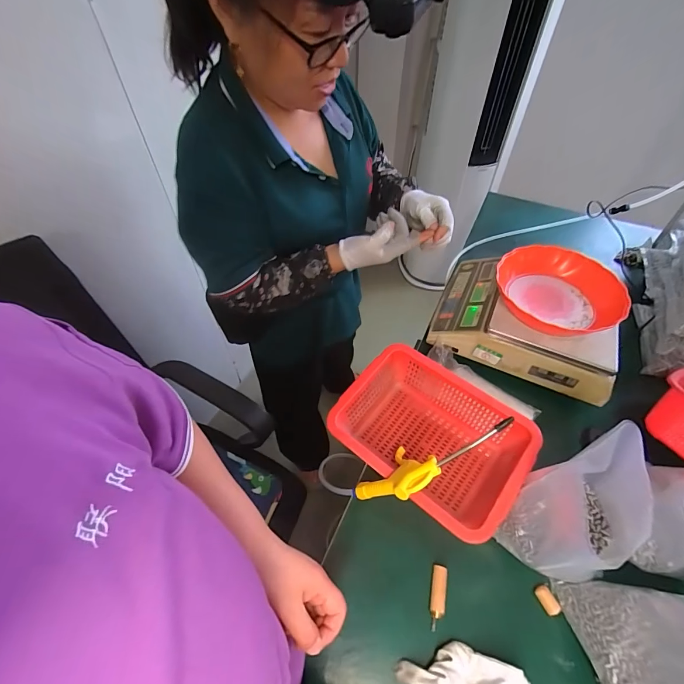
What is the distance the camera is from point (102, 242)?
119.3cm

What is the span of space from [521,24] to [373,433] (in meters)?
1.290

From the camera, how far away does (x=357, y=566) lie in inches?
20.07

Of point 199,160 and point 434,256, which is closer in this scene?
point 199,160

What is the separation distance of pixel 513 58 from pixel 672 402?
1.213m

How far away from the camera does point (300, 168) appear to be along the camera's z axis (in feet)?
1.716

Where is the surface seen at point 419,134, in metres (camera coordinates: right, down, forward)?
(0.407, -1.092, 1.873)

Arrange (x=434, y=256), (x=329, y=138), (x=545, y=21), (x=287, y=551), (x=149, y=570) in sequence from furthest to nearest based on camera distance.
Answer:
1. (x=434, y=256)
2. (x=545, y=21)
3. (x=329, y=138)
4. (x=287, y=551)
5. (x=149, y=570)

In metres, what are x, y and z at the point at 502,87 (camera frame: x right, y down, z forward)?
(0.558, -0.883, 1.238)

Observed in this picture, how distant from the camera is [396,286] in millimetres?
1988

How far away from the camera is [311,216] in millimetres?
569

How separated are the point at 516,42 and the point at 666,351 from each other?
3.440 feet

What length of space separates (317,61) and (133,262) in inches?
41.67

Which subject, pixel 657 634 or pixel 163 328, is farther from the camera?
pixel 163 328

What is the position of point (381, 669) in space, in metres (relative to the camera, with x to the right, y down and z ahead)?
(0.047, 0.391, 0.426)

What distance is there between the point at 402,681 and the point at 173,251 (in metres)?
1.199

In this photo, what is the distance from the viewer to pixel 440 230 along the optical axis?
547 millimetres

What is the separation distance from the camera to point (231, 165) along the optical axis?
50.4cm

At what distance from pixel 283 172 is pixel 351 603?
0.607 metres

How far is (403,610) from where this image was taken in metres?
0.465

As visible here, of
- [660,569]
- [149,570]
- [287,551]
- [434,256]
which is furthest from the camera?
[434,256]

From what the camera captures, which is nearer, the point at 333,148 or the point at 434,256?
the point at 333,148

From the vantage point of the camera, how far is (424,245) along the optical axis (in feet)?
1.873
